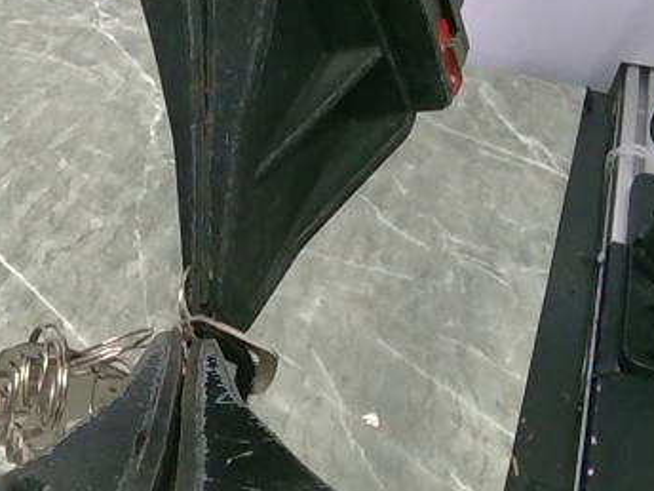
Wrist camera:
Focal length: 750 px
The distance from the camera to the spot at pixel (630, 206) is 57 cm.
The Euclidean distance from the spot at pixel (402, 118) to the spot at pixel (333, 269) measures 29 cm.
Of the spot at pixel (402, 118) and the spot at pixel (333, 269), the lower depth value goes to the spot at pixel (402, 118).
